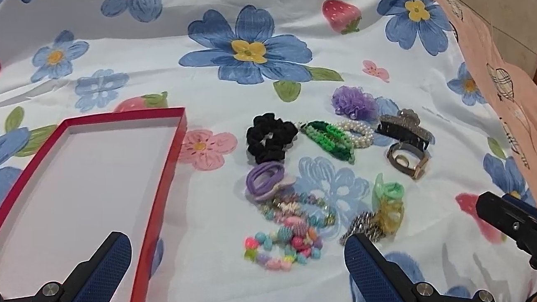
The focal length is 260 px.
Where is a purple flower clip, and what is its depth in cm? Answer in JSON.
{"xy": [354, 103], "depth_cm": 37.1}
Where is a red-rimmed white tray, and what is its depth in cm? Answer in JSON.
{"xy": [101, 176], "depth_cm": 27.8}
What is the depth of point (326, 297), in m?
0.165
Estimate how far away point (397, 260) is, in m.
0.181
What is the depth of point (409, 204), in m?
0.251
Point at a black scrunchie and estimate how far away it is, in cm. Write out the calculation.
Pixel: (264, 148)
Edge pixels: (247, 129), (284, 148)
Span in the image = √((284 − 247)² + (148 − 129)²) = 42 px
Real span ≈ 4.9 cm
Distance = focal length × real span / span in the image = 260 × 4.9 / 42 = 30.3 cm
